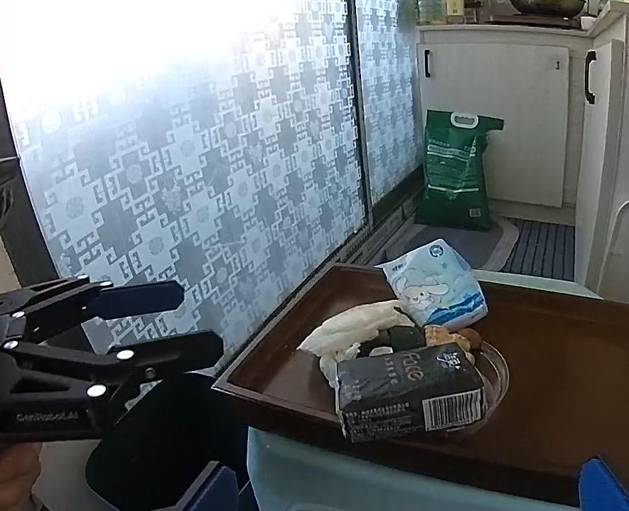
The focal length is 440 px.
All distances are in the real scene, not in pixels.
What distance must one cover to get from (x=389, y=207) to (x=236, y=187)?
767 mm

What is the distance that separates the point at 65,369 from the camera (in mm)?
155

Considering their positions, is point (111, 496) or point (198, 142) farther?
point (198, 142)

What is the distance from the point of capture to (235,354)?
2.735ft

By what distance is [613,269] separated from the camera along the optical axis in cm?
58.0

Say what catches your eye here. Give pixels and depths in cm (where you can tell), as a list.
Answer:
- clear dish [494,372]
- blue-and-white tissue pack [437,283]: 32.5 cm
- brown tray [572,383]: 23.5 cm
- dark green bin [160,440]: 55.5 cm
- pale green stool [409,497]: 21.3 cm
- black tissue pack [412,397]: 19.6 cm

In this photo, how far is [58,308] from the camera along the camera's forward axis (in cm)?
20.8

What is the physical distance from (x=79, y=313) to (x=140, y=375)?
0.08 metres

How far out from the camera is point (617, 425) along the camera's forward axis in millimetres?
196

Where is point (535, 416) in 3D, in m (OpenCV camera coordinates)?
(0.128, 0.093, 0.219)

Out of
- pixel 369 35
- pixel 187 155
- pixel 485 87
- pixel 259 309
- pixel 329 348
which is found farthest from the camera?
pixel 485 87

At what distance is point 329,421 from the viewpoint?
0.23m

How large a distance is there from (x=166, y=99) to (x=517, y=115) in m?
1.19

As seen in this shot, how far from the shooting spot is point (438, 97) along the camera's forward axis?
1.47m

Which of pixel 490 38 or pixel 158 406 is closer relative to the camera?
pixel 158 406

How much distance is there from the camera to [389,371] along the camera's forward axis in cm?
21.7

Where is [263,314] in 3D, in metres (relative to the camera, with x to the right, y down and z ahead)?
(-0.108, 0.120, 0.906)

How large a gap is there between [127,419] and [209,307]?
11.19 inches
